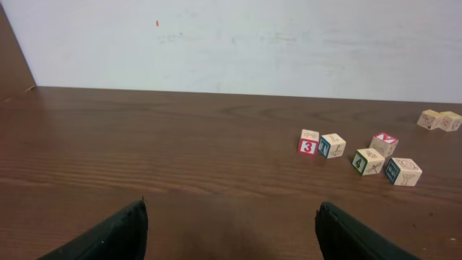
Input: Figure out whether the red-faced cube near <310, 136> lies left or right of the hand.
Output: right
Input: L/R offset to the whitish block near <333, 144> from the tips? [inches] Round it.
Output: 6 to the right
Input: Tell me the distance from the camera to the whitish block near <333, 144>. [inches] Round it. Number only.
Output: 15
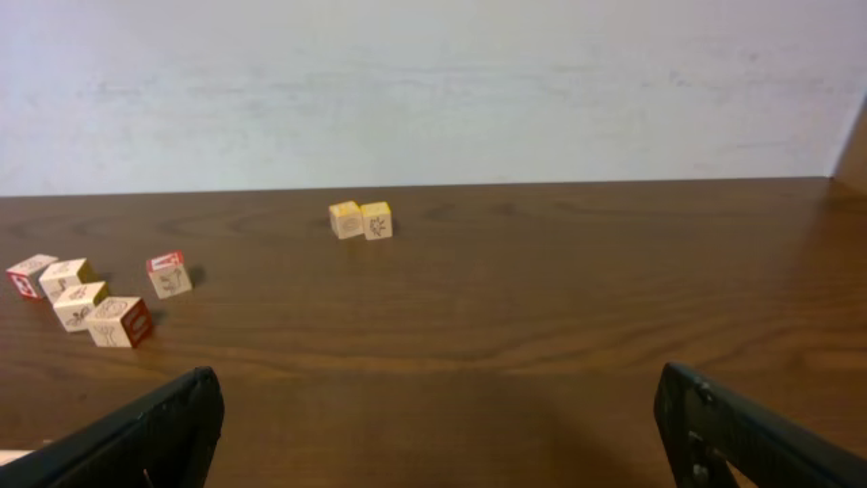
Input: Figure out whether the whitish block near <76, 302> lies left or right of the hand.
Output: left
Input: Tell me the distance from the camera to the whitish block near <76, 302>. [inches] Round it. Number only.
Output: 14
